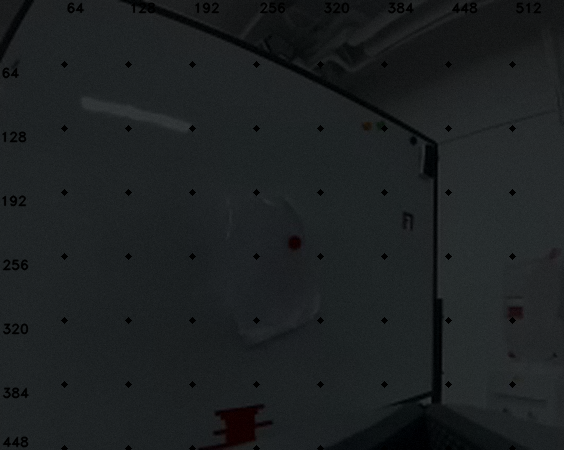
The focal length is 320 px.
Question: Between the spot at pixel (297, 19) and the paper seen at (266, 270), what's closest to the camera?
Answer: the paper seen at (266, 270)

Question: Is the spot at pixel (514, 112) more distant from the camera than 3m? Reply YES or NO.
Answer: NO

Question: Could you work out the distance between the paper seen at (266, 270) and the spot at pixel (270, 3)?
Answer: 1.97m

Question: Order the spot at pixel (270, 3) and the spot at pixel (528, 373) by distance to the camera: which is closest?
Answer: the spot at pixel (528, 373)

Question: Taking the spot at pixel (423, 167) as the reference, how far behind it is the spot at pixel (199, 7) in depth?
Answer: 1.94m

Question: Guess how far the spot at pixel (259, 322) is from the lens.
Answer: 0.68m

